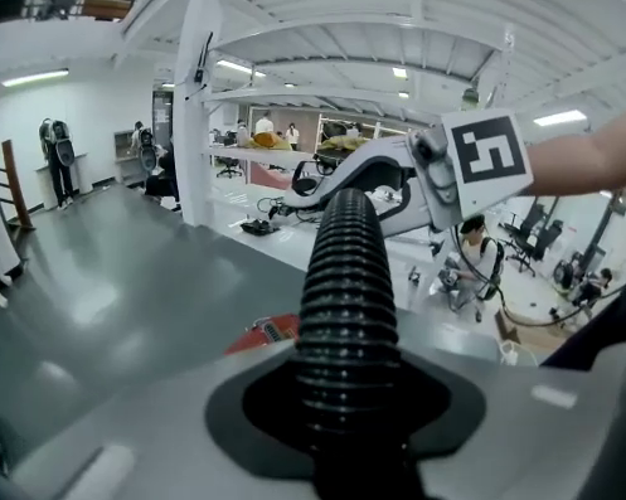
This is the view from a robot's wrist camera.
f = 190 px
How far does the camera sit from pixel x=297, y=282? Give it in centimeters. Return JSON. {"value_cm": 128.9}
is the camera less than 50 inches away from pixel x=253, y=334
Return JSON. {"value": true}
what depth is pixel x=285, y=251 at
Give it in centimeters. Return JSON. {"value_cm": 181.3}
